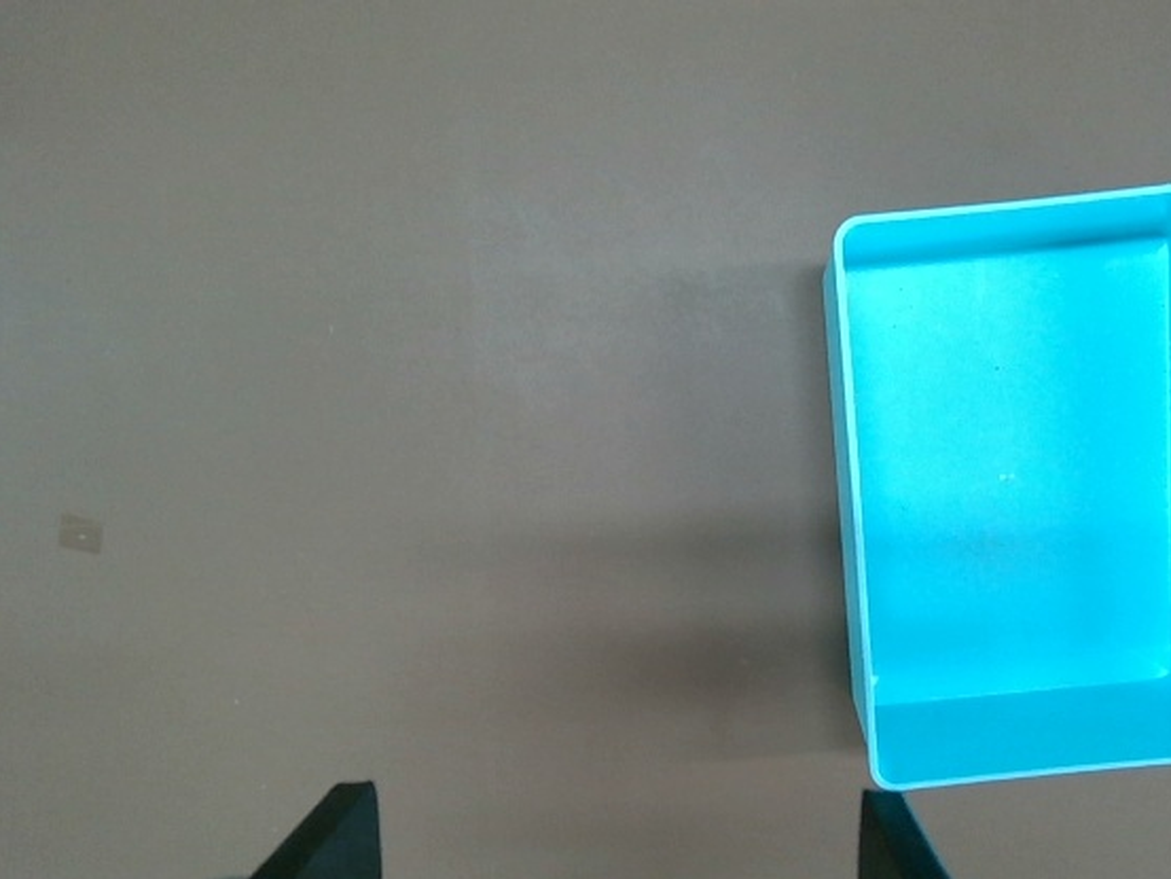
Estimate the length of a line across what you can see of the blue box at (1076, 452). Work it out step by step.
Physical size ≈ 31.8 cm
Edges: (1058, 198), (1100, 768)
Apparent size = sqrt((1100 - 1058)^2 + (768 - 198)^2) = 572 px
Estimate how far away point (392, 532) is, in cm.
55.1
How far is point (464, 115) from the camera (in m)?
0.512
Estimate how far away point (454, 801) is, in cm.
57.8
